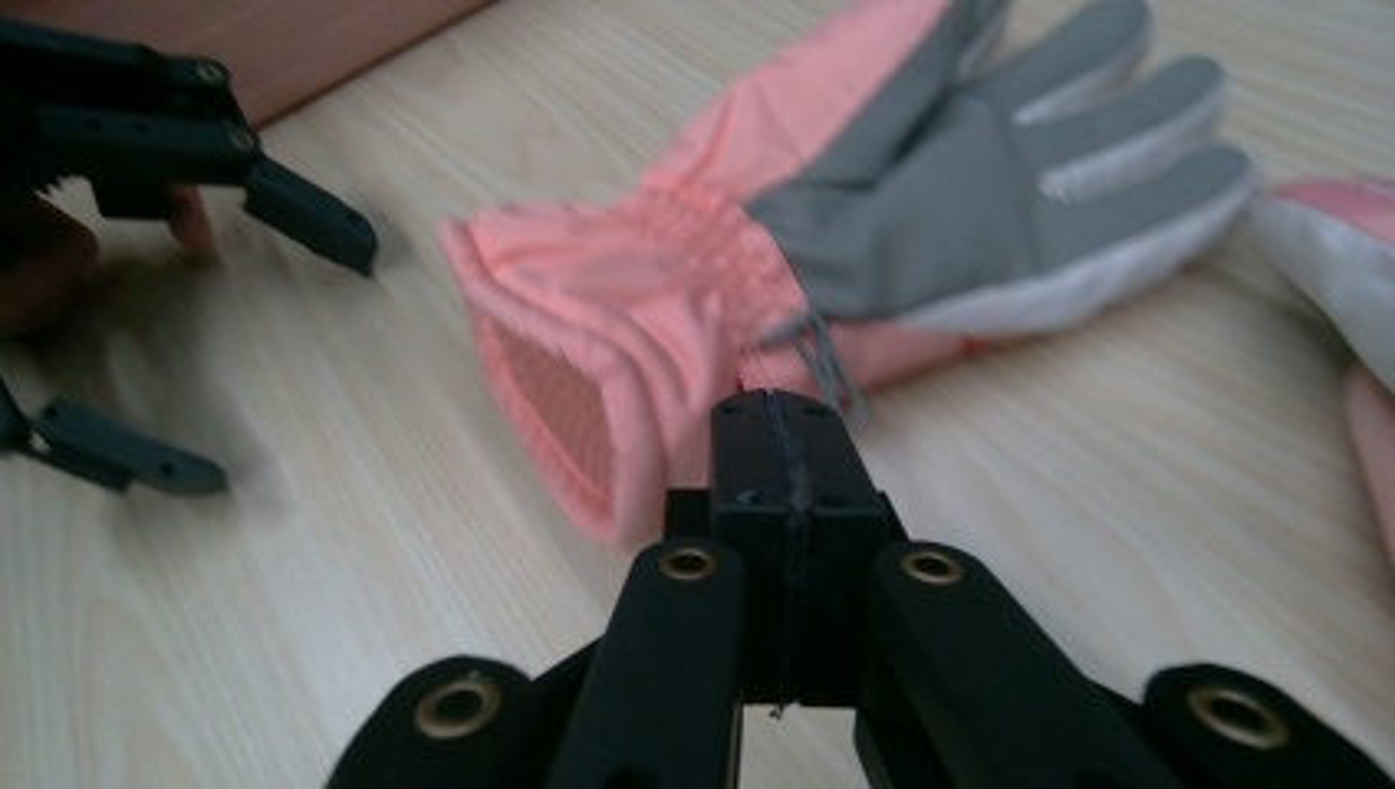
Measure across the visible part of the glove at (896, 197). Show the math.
True size ≈ 19.0 cm
Edges: (498, 400), (1120, 84)
Size in pixels = √((1120 - 498)² + (400 - 84)²) = 698 px
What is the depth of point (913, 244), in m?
0.16
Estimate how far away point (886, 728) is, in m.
0.07
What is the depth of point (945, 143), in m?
0.18
